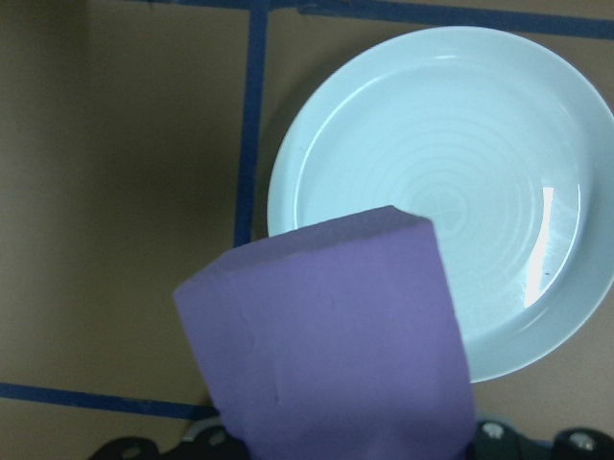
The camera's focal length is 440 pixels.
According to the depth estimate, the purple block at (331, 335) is 4.3 inches from the camera.
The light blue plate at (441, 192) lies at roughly 9.5 inches from the camera.
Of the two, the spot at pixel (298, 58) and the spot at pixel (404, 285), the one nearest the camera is the spot at pixel (404, 285).
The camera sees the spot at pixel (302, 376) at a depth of 4.3 inches.
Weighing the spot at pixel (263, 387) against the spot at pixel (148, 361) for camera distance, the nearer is the spot at pixel (263, 387).
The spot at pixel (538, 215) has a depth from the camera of 9.5 inches.
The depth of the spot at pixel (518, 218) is 9.6 inches.
